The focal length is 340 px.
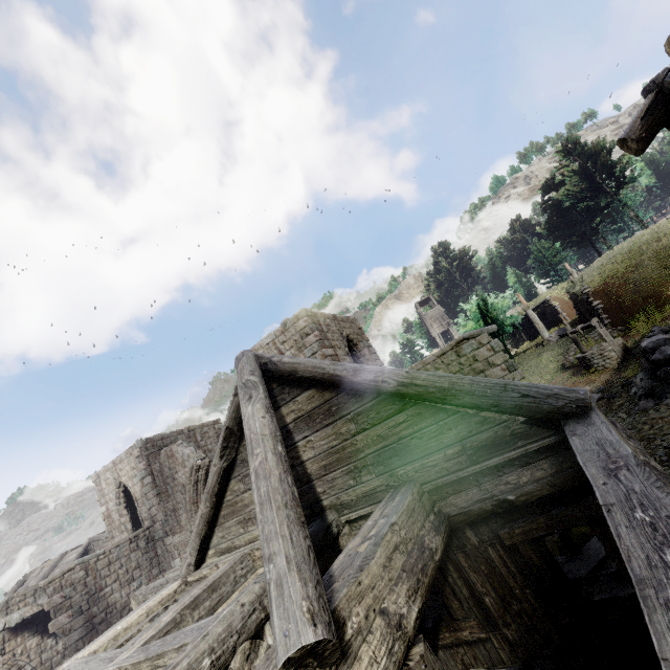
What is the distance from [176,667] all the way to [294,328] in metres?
12.5

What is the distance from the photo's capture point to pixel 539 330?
28469 millimetres

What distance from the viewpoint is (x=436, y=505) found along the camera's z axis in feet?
16.0

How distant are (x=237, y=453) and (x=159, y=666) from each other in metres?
3.30

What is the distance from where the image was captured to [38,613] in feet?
52.5

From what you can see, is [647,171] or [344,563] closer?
[344,563]

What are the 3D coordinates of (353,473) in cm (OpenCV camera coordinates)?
(30, 228, 551)

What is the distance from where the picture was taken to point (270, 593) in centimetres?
262

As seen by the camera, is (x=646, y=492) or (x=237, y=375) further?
(x=237, y=375)

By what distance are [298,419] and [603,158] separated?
42388 millimetres

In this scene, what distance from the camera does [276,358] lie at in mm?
6102

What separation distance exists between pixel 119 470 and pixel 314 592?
22.8 metres

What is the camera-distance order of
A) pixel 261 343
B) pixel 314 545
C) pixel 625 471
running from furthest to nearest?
pixel 261 343, pixel 314 545, pixel 625 471

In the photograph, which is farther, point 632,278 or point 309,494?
point 632,278

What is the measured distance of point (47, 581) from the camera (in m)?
14.5

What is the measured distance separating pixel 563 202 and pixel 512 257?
20.8m

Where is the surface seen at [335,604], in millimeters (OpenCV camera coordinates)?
(4, 2216, 2754)

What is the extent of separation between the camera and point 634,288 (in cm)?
1705

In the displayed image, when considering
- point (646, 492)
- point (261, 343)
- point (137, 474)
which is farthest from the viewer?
point (137, 474)

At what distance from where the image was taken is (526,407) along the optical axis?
414 cm

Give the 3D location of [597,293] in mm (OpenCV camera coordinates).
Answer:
(14201, -2239, 18141)

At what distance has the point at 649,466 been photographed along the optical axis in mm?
3076

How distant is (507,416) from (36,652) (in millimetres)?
23257
